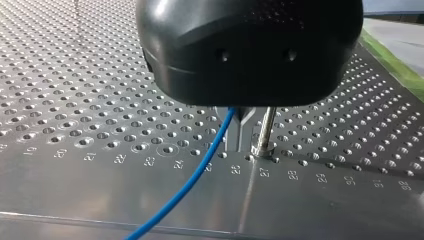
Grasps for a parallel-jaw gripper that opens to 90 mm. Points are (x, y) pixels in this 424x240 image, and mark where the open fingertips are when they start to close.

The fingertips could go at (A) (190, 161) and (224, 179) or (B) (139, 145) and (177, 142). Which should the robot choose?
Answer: A

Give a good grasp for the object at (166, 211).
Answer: [[175, 150], [239, 192]]

